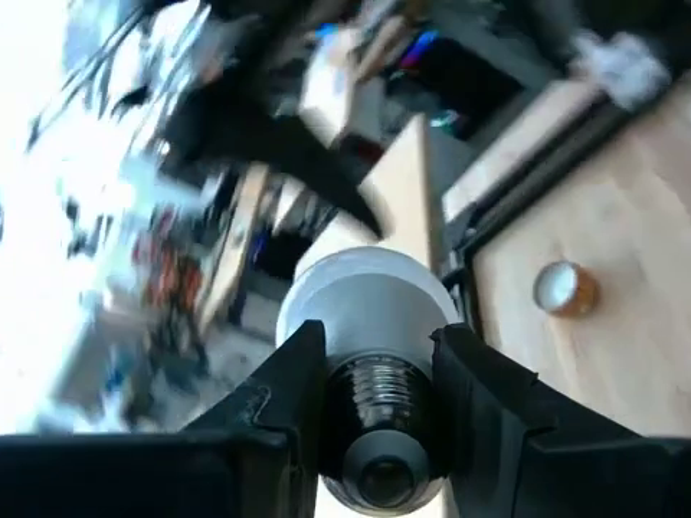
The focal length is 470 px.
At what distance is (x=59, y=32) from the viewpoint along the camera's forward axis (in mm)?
3416

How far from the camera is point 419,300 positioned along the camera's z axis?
0.127 meters

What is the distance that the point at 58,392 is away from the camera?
13.236 ft

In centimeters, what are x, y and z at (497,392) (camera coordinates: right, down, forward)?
(2.3, 2.0, 7.0)

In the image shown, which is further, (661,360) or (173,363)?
(173,363)

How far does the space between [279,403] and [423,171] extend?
1075 mm

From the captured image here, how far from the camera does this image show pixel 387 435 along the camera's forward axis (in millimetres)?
82

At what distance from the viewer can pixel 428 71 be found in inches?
86.45

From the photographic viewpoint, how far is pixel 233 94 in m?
0.183

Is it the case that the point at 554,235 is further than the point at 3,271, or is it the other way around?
the point at 3,271

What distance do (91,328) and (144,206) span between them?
1.167 metres

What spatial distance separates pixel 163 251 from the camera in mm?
3960

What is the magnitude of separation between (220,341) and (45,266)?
1585 mm

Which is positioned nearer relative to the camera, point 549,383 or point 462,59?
point 549,383

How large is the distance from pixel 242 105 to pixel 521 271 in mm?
525

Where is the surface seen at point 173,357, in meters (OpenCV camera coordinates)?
(-1.522, 0.872, 4.097)

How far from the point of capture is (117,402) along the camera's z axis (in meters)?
4.124
